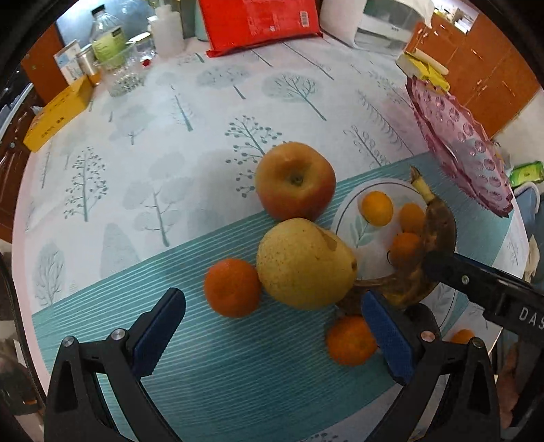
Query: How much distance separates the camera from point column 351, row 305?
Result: 151 mm.
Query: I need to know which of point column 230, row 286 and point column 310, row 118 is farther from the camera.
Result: Point column 310, row 118.
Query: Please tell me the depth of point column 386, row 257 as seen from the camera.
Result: 191 mm.
